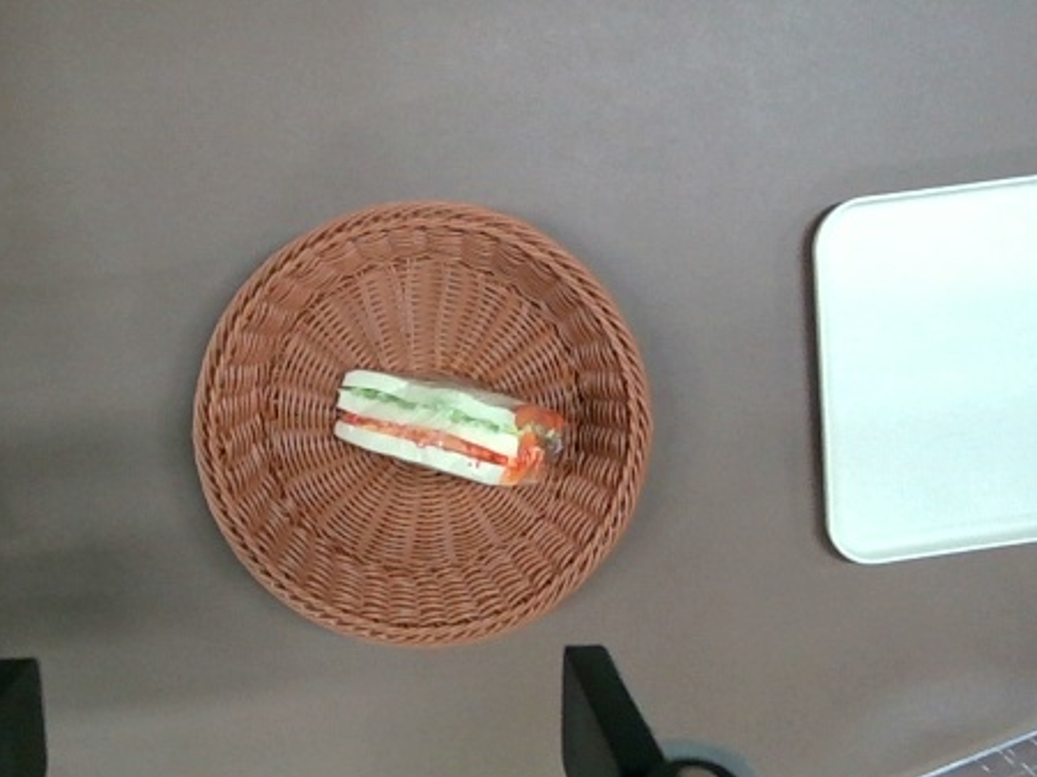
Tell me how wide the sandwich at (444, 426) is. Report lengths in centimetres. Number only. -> 5.1
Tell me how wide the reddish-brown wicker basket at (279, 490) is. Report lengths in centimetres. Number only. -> 29.5
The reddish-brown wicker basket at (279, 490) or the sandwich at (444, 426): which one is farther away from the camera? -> reddish-brown wicker basket
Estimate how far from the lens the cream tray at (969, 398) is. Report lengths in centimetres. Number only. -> 63.9
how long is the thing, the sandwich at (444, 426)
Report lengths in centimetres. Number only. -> 14.4
